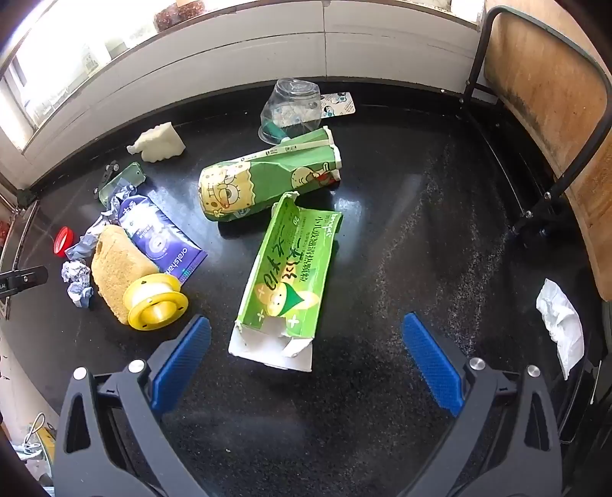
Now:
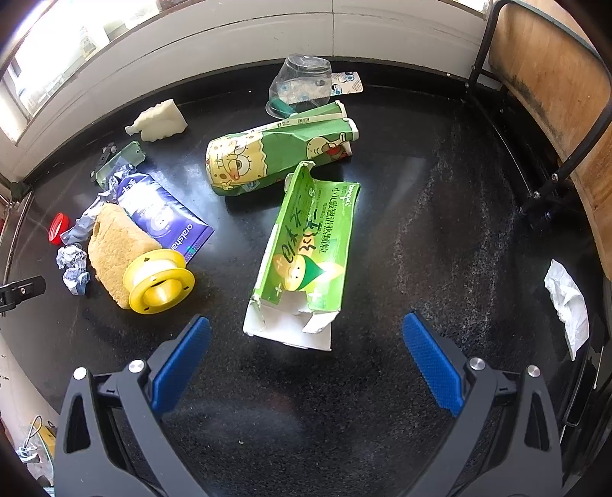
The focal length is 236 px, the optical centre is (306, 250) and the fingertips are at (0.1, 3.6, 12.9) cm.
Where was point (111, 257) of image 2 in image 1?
[112, 277]
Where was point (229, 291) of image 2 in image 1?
[220, 312]
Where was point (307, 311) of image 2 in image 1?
[287, 336]
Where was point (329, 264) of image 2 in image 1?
[307, 293]
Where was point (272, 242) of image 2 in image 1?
[254, 273]
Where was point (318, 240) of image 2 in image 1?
[299, 269]
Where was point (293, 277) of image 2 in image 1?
[275, 304]
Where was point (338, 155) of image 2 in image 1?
[326, 180]
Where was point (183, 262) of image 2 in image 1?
[177, 284]
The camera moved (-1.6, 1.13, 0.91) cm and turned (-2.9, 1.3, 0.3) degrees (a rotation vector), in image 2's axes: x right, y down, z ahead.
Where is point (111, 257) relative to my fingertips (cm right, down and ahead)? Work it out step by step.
Same point in image 1: (112, 277)
Lens distortion: too large to triangulate
Estimated depth ≈ 14.7 cm
Right of the camera ≈ -16.4 cm
Down from the camera ≈ 0.6 cm
Offset = (right, down, depth) − fingertips = (-16.4, 0.6, 14.7) − (0.1, 3.6, 12.9) = (-16.5, -3.0, 1.8) cm
Would the fingertips close on that exact spot? no
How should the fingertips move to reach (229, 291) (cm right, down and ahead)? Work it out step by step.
Same point in image 1: (220, 312)
Lens distortion: too large to triangulate
Estimated depth ≈ 17.2 cm
Right of the camera ≈ -5.9 cm
Down from the camera ≈ 3.1 cm
Offset = (right, down, depth) − fingertips = (-5.9, 3.1, 17.2) − (0.1, 3.6, 12.9) = (-6.0, -0.5, 4.3) cm
Would the fingertips close on that exact spot? no
